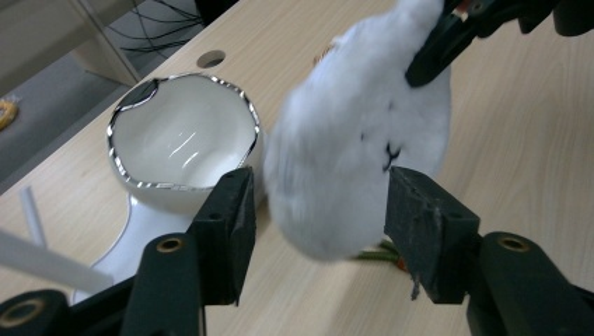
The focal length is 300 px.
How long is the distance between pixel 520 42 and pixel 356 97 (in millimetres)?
365

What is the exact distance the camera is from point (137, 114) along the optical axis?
0.874ft

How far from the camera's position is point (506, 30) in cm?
39.9

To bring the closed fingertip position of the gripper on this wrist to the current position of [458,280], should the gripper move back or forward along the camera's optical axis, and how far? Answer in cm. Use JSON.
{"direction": "back", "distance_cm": 3.9}

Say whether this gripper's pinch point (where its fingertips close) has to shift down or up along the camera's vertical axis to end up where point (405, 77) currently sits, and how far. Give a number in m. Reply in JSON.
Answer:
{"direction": "up", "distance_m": 0.055}

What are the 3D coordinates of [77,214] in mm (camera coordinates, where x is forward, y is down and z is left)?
(341, 54, 247)

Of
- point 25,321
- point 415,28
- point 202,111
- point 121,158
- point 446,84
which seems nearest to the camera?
point 25,321

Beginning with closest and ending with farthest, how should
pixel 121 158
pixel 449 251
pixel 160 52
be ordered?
pixel 449 251
pixel 121 158
pixel 160 52

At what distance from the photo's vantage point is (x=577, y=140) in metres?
0.28

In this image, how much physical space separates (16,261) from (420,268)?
0.820ft

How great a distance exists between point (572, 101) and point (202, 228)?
0.40 metres

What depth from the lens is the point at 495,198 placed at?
0.27 m

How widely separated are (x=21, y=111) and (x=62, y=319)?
2.23 metres

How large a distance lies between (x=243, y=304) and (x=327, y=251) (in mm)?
126

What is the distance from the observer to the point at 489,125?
0.31 m

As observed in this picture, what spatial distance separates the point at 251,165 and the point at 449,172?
0.19 meters

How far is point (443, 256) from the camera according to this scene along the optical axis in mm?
72

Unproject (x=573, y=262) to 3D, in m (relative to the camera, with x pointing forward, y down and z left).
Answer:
(0.225, 0.071, -0.208)

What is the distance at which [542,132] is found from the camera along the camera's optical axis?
0.30m

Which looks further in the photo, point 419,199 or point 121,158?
point 121,158

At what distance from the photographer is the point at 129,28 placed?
1745mm

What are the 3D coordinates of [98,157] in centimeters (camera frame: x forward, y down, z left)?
(39.4, -1.3, 25.7)

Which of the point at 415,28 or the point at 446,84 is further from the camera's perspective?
the point at 446,84

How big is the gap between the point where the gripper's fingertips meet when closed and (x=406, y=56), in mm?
93

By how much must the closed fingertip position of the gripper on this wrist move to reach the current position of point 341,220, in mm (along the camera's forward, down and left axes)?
(51, 22, -14)

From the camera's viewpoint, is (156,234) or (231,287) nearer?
(231,287)

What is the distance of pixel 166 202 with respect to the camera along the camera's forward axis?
0.24 meters
